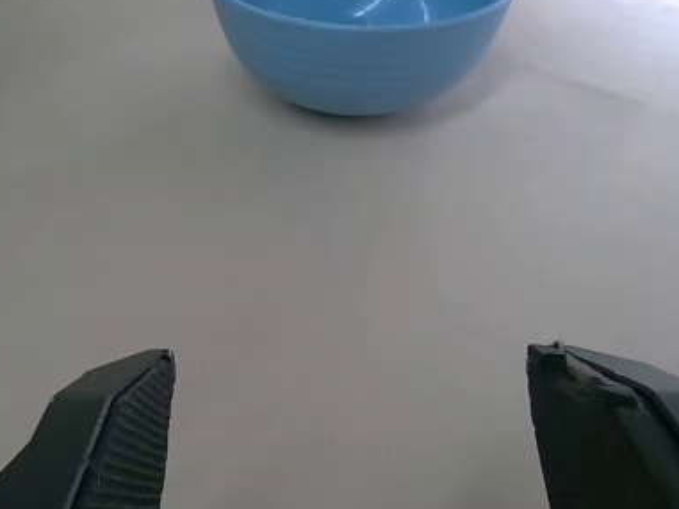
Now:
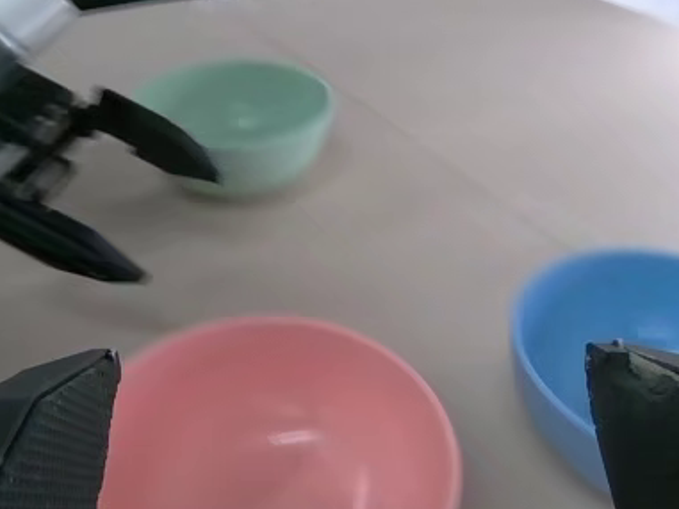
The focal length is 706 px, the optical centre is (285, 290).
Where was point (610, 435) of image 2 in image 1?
on the gripper
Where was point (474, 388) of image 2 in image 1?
[195, 75]
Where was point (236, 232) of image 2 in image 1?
out of view
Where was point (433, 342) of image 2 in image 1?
[151, 53]
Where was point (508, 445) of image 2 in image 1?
[234, 105]
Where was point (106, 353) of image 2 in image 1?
on the gripper
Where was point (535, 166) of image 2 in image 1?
out of view
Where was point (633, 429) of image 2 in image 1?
on the gripper
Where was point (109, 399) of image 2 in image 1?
on the gripper
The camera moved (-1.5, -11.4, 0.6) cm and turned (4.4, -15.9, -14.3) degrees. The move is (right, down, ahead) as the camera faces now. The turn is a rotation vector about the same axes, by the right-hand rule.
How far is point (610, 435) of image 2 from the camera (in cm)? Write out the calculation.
Match in image 1: it moves with the camera, so can't triangulate
Estimated depth ≈ 9.3 cm
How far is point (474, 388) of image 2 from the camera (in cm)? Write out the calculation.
Match in image 1: (195, 75)
Lens distortion: small
Corrected for the turn = (195, 75) rotated by (-4.4, 15.9, 14.3) degrees = (439, 139)
Parallax in y = 139 − 388 = -249 px
Pixels from centre = 139 − 290 = -151 px
Depth = (focal length × move down − pixels from centre × move ahead) / parallax = (706 × (-11.4) − (-151) × 0.6) / (-249) = (-8048.4 − (-90.6)) / (-249) = -7957.8 / (-249) = 32.0 cm
